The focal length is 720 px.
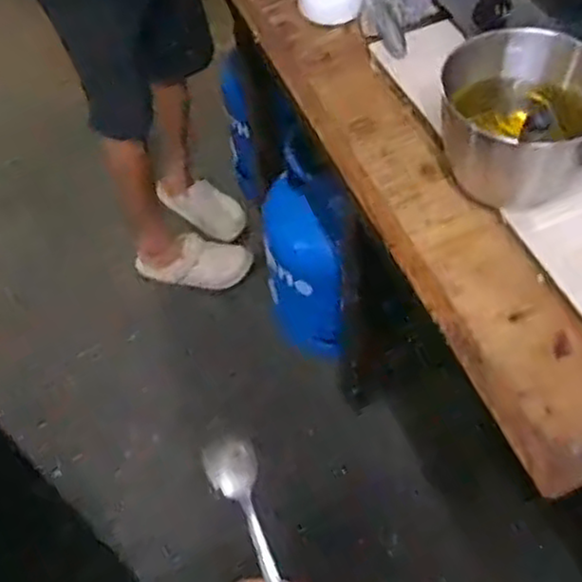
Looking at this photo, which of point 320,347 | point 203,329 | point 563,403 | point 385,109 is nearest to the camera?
point 563,403

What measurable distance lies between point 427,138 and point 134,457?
4.303 ft

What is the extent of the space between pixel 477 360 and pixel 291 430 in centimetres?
111.9

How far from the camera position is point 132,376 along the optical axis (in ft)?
7.178

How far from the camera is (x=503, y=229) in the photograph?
846mm

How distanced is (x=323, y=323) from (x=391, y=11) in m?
0.633

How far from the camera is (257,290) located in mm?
1818

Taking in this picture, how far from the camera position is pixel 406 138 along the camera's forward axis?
955 millimetres

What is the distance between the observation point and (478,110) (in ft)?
2.890

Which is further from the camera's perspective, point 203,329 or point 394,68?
point 203,329

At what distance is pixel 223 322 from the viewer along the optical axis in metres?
1.814

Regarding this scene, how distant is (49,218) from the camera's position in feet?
8.493

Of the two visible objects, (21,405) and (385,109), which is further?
(21,405)

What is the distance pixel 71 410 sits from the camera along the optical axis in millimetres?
2015

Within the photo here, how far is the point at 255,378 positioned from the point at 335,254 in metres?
0.545

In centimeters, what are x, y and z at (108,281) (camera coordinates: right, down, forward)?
(-65.6, -3.6, 261.3)

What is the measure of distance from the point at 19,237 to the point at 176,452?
3.536 ft

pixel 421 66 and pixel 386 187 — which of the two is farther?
pixel 421 66

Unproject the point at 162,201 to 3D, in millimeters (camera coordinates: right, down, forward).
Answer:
(-331, -232, 1861)

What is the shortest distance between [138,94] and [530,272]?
0.852 meters

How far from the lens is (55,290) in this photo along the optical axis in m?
2.574

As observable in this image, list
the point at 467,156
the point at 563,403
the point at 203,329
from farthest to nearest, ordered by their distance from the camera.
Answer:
the point at 203,329, the point at 467,156, the point at 563,403

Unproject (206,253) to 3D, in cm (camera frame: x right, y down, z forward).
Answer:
(-20.5, -9.3, 175.2)
